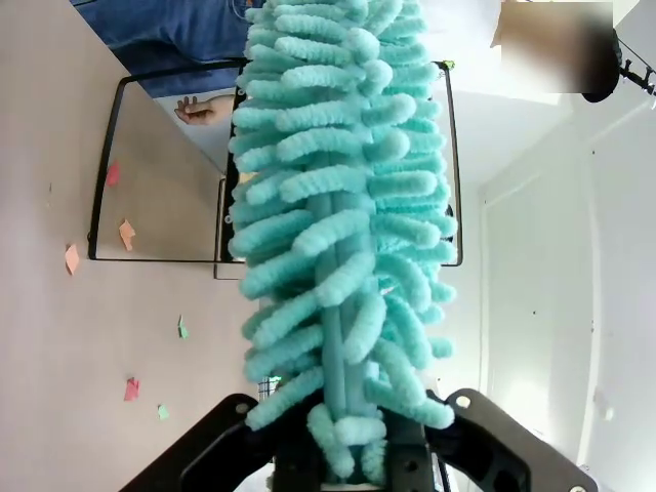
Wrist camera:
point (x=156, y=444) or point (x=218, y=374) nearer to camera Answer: Point (x=156, y=444).
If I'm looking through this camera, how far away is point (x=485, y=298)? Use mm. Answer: ~3110 millimeters.
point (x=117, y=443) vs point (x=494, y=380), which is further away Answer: Point (x=494, y=380).
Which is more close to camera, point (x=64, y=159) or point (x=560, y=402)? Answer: Point (x=64, y=159).
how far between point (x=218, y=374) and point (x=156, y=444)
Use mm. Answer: ~295 millimeters.
